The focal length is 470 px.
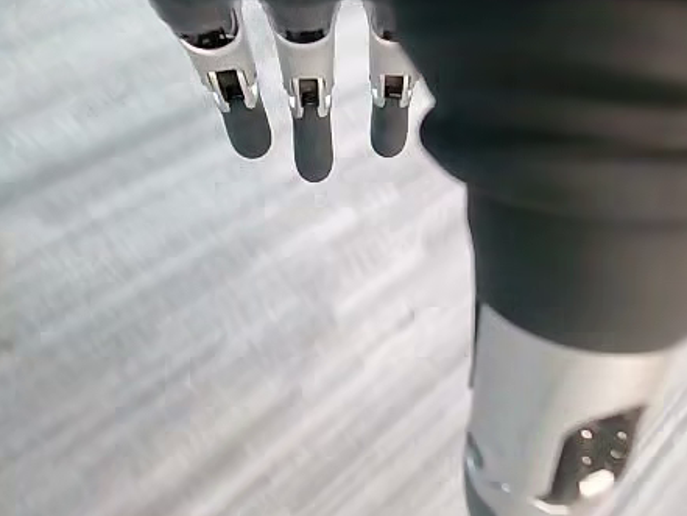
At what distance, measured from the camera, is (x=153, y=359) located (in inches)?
21.59

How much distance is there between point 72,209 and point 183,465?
32.8cm

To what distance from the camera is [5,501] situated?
47.9 centimetres

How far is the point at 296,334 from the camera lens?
0.65 metres

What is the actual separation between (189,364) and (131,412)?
80 mm

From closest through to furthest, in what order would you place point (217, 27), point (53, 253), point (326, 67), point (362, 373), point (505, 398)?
1. point (505, 398)
2. point (217, 27)
3. point (326, 67)
4. point (53, 253)
5. point (362, 373)

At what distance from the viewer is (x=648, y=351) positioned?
6.0 centimetres

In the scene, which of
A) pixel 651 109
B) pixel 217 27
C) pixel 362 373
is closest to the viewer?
pixel 651 109

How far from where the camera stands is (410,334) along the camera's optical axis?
0.75 meters

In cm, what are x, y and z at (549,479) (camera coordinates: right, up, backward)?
(2.9, -3.2, -6.9)

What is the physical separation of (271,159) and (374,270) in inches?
8.92

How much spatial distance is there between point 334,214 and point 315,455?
0.34 m

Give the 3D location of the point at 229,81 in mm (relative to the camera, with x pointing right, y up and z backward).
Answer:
(-34, 52, -136)

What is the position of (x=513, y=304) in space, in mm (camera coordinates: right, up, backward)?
(23, -6, -65)

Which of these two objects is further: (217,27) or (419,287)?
(419,287)

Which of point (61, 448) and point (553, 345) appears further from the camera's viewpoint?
point (61, 448)

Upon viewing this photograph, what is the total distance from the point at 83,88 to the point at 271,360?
1.292 feet

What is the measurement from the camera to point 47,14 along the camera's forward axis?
47.5 cm

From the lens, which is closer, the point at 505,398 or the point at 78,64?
the point at 505,398

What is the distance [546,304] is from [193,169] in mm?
554

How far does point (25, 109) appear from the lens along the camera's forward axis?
0.47 meters

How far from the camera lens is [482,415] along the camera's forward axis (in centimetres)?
7.5

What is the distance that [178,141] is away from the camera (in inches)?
21.72
